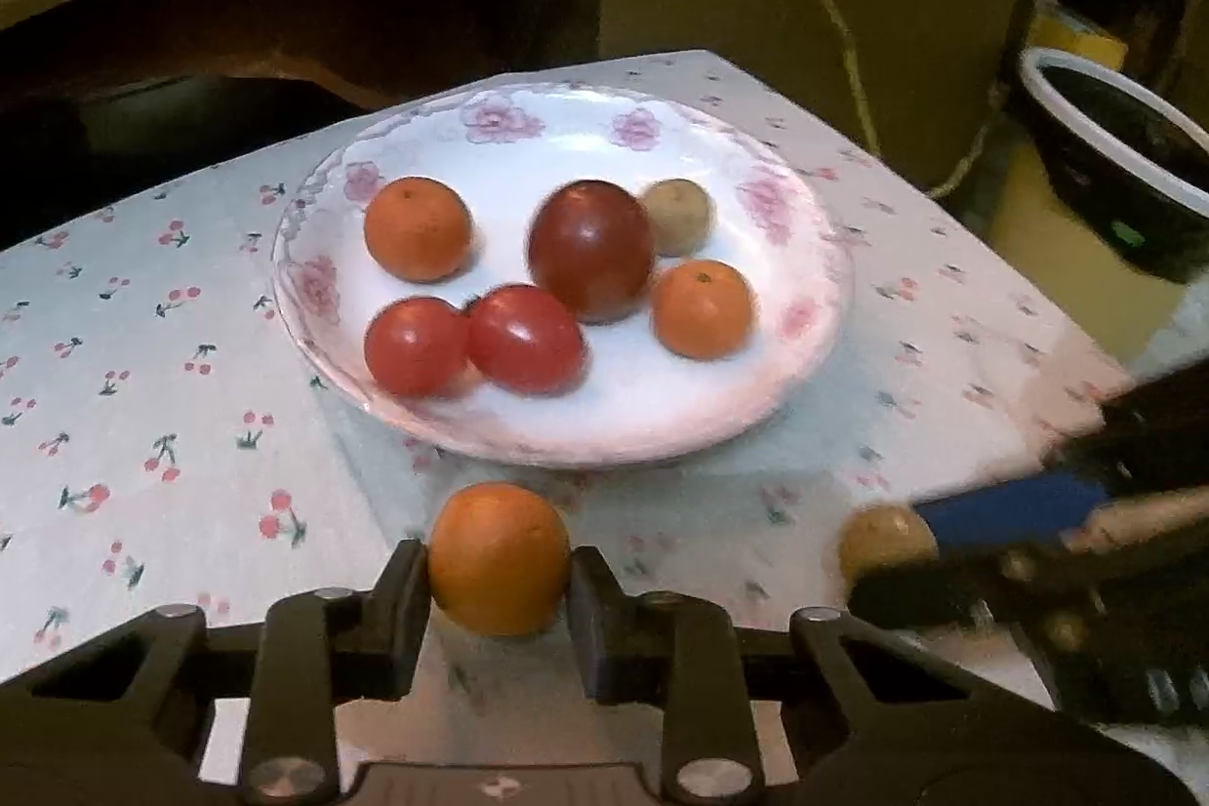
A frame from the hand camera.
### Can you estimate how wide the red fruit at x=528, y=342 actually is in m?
0.032 m.

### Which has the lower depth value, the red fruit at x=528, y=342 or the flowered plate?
The red fruit.

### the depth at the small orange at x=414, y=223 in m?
0.225 m.

